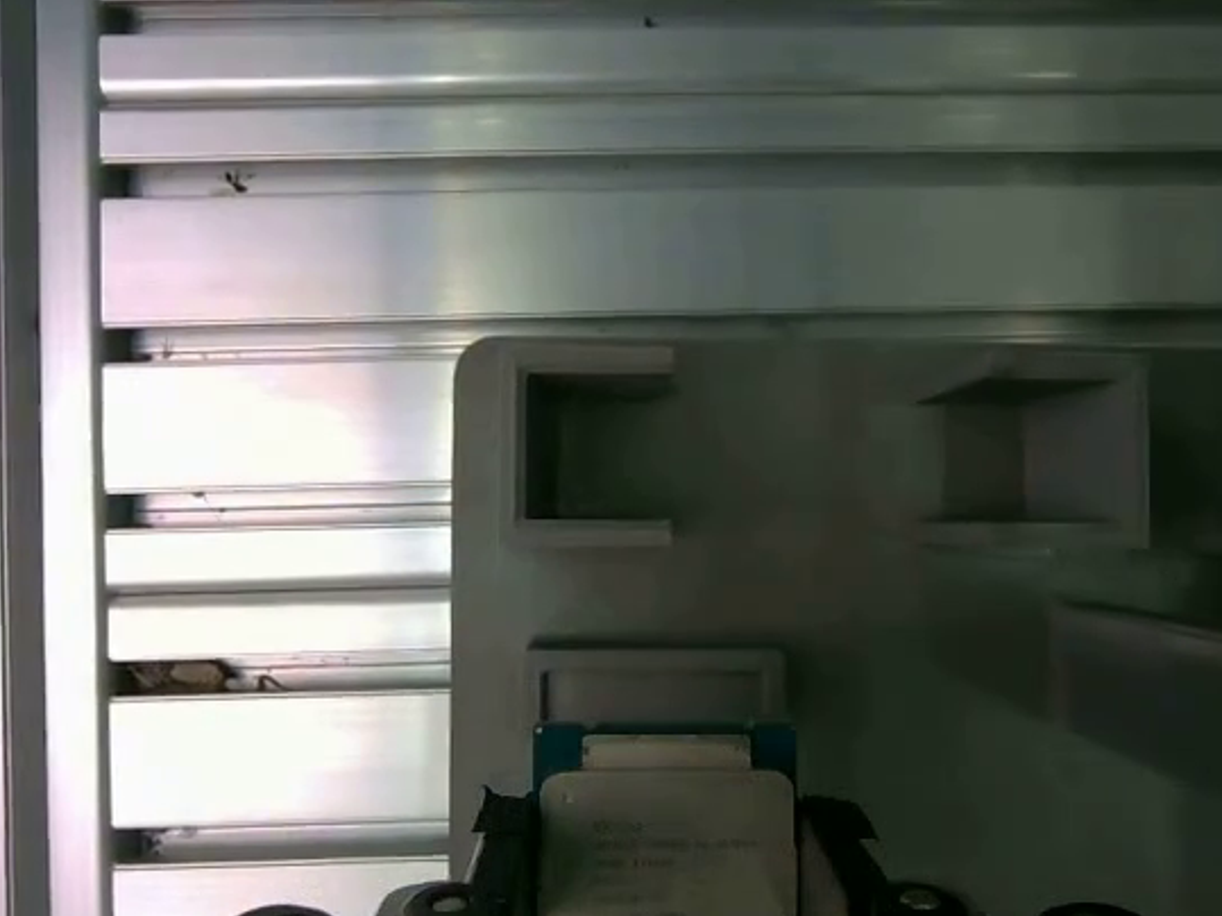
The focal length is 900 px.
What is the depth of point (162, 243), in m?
0.214
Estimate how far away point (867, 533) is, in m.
0.211
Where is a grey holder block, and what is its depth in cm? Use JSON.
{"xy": [1046, 431], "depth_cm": 20.1}
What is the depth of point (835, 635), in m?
0.210
